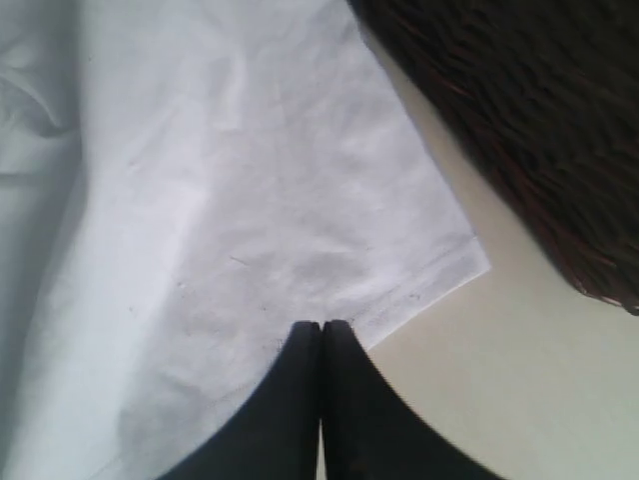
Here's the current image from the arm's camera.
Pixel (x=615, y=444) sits 287 mm from the camera.
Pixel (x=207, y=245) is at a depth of 287 mm.
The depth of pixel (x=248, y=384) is 279 mm.
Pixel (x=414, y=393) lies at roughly 283 mm from the camera.
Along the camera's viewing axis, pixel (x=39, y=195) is 284 mm out.
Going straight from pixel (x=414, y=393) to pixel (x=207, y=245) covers 147 mm.
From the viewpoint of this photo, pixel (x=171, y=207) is 288 mm away.
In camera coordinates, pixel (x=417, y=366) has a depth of 285 mm.
